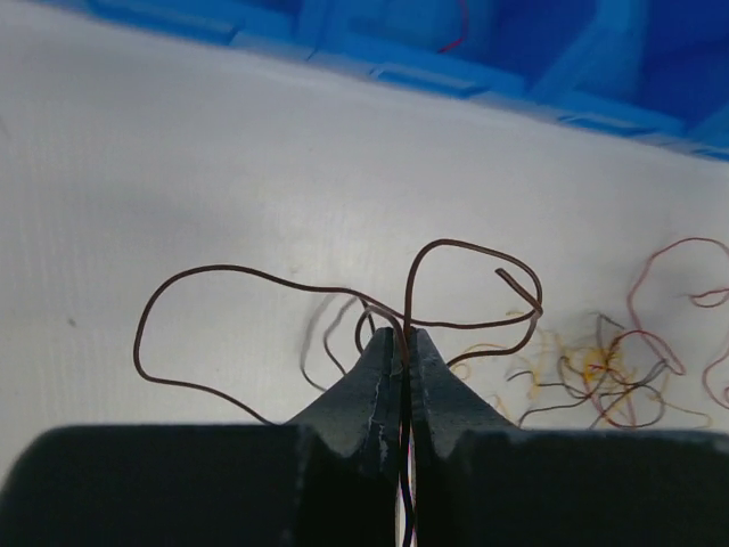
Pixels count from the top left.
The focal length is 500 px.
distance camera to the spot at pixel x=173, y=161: 326 millimetres
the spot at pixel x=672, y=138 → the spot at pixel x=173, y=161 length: 379 millimetres
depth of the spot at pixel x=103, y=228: 319 millimetres
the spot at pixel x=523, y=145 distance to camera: 396 millimetres
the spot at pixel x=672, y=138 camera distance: 382 millimetres
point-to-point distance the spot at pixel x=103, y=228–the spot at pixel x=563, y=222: 348 millimetres
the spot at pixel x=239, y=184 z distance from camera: 338 millimetres
